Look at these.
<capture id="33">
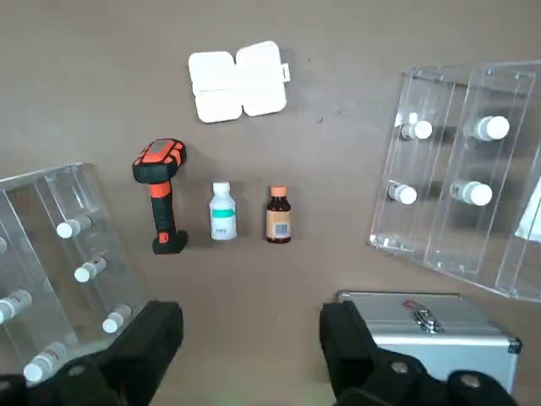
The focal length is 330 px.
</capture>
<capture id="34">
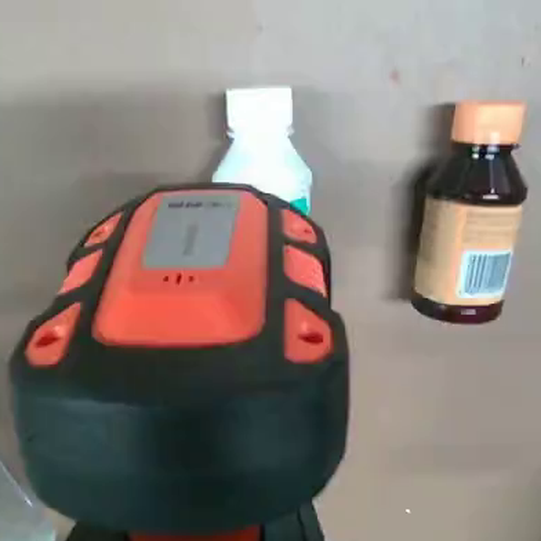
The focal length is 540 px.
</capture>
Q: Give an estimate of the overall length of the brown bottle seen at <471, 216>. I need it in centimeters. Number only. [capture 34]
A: 9.7
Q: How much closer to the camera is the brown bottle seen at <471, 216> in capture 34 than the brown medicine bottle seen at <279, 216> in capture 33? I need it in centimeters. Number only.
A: 32.6
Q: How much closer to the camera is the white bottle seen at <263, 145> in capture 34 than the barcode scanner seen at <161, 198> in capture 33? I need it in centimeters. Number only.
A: 29.3
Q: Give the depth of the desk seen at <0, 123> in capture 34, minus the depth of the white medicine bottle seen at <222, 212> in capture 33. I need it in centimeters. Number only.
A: -30.4
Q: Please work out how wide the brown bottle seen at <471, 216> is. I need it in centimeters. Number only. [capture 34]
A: 4.0
